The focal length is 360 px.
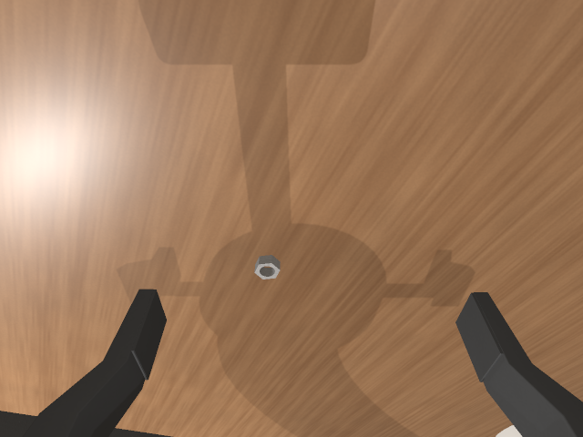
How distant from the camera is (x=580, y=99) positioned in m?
0.111

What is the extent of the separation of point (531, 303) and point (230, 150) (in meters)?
0.163

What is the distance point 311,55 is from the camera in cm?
10.3

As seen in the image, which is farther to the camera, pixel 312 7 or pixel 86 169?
pixel 86 169

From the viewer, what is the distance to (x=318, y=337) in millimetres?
195

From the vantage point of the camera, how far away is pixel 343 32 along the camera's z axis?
9.9 cm

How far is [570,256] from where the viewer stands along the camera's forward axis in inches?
6.13

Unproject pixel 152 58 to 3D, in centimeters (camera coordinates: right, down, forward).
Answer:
(-4.0, -4.6, 10.3)

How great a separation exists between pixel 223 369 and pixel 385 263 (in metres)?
0.123

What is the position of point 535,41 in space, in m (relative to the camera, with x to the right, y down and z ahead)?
(0.068, -0.050, 0.101)

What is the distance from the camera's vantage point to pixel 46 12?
9.5cm

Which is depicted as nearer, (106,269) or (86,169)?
(86,169)

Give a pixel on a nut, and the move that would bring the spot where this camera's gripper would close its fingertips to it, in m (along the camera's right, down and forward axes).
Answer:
(267,270), offset (-0.018, -0.009, 0.027)

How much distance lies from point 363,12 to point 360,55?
0.011 m

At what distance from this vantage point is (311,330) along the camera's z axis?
7.49 inches

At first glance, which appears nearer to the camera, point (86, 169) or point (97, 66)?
point (97, 66)

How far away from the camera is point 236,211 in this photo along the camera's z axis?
0.139m

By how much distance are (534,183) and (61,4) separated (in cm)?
15.9
